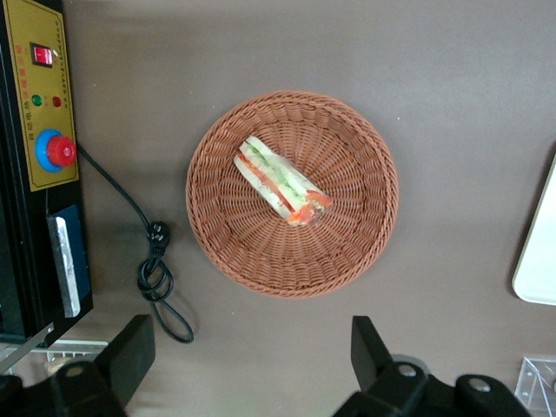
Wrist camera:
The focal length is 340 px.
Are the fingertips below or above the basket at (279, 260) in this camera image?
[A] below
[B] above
A
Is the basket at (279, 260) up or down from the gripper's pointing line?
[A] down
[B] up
A
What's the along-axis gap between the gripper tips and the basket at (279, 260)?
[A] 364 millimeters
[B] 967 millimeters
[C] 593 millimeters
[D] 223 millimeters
A
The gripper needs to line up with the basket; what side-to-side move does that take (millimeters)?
12 millimeters to the right
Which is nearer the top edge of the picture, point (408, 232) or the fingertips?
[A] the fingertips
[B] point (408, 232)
B
